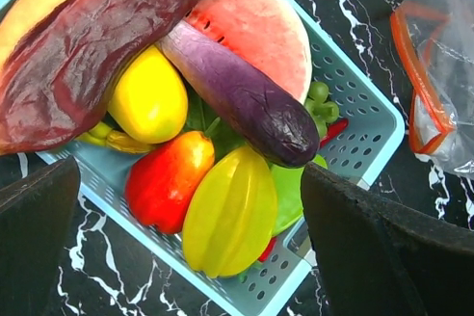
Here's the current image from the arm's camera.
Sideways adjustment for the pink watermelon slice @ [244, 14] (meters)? right: 0.040 meters
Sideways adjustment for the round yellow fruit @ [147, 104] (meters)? left: 0.028 meters
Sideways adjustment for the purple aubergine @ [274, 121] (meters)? right: 0.051 meters
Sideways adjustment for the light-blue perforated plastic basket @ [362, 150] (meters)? right: 0.147 meters
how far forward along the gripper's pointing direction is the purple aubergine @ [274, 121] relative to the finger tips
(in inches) 2.5 inches
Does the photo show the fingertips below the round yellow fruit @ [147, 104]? yes
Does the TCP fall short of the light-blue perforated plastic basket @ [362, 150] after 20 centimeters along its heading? no
